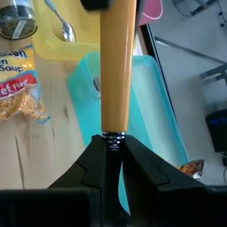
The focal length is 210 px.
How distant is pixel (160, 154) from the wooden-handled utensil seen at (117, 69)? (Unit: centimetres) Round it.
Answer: 39 centimetres
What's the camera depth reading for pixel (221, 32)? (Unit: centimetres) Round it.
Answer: 437 centimetres
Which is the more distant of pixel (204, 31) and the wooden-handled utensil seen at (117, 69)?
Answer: pixel (204, 31)
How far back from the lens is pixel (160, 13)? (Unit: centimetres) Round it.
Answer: 48 centimetres
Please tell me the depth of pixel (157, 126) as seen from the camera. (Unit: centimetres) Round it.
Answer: 45 centimetres
